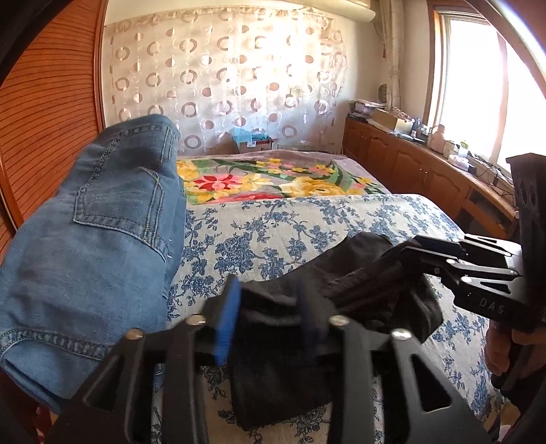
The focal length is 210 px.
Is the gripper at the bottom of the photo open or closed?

Open

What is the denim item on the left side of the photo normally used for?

Wearing as clothing

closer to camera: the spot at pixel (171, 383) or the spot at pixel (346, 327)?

The spot at pixel (171, 383)

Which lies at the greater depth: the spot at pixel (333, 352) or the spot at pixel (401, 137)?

The spot at pixel (401, 137)

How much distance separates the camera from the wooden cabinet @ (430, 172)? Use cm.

About 110.7 centimetres

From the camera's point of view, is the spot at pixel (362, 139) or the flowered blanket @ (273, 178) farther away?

The spot at pixel (362, 139)

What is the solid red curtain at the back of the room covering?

The curtain isn't red; it's pale with a circle pattern

